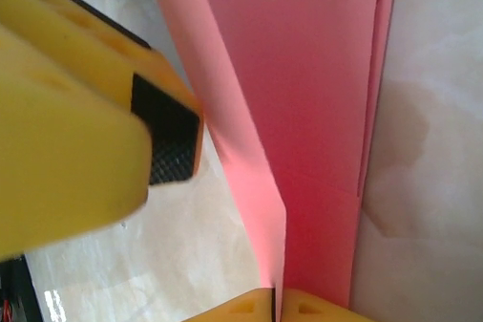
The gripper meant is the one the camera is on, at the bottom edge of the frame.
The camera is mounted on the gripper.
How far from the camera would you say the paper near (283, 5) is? Roughly 0.080 m from the viewpoint.
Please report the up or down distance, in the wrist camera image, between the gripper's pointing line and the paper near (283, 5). Nudge it 0.069 m up.
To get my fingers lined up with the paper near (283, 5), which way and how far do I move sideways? 0.001 m right, approximately.
